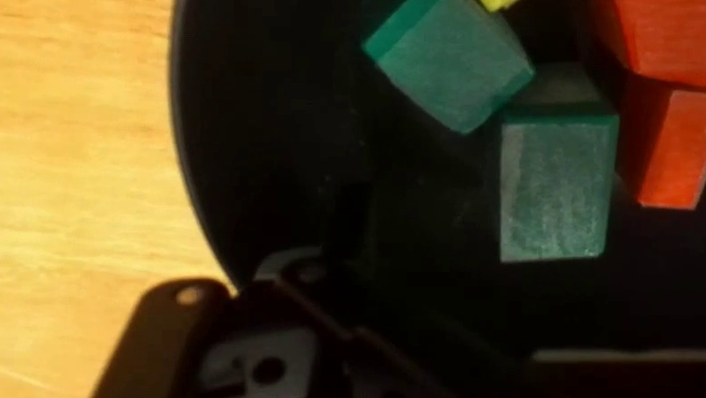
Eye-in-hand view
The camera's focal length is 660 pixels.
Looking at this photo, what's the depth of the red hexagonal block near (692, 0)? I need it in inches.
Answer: 5.3 inches.
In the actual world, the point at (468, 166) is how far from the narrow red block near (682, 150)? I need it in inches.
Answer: 2.4 inches.
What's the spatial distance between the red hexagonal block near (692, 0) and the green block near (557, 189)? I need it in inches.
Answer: 2.0 inches.
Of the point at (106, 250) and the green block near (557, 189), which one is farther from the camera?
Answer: The point at (106, 250).
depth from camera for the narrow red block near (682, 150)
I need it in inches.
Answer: 5.9 inches.
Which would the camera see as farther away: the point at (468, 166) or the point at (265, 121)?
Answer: The point at (468, 166).
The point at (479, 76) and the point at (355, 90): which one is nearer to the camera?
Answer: The point at (479, 76).
